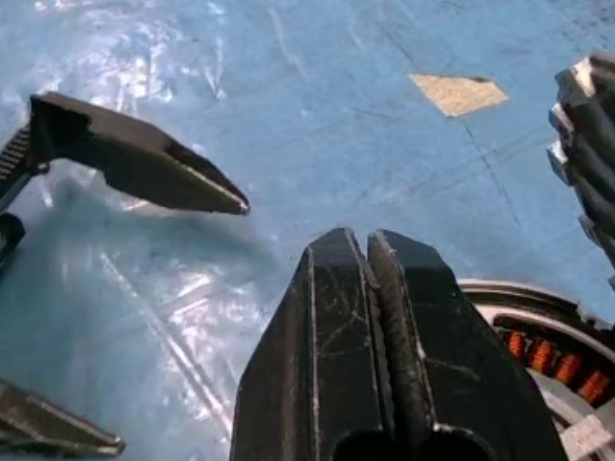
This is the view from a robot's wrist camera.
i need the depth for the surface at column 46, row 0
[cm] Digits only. 30.9
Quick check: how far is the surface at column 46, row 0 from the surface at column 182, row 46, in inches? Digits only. 3.6
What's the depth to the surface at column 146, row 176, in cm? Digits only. 20.2
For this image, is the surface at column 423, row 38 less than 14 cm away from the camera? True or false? false
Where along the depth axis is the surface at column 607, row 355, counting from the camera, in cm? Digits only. 14.5
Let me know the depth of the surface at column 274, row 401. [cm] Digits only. 6.8
